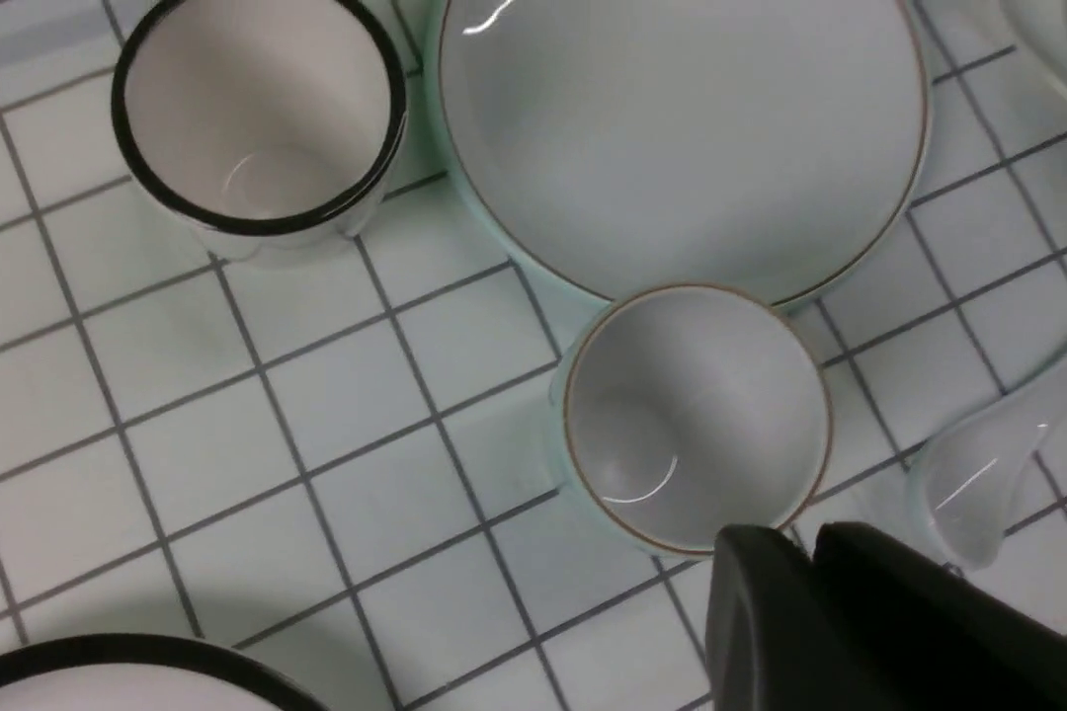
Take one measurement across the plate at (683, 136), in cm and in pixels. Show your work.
Real size ≈ 17.4 cm
Edges: (445, 153), (924, 153)
Apparent size = 924 - 445 = 479 px
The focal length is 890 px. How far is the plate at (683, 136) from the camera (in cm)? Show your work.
Depth = focal length * real size / apparent size = 890 * 17.4 / 479 = 32.3 cm
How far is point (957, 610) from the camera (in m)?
0.090
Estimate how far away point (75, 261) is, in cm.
29.7
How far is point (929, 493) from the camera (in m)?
0.314
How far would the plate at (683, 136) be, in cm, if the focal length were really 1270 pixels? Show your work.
Depth = focal length * real size / apparent size = 1270 * 17.4 / 479 = 46.1 cm
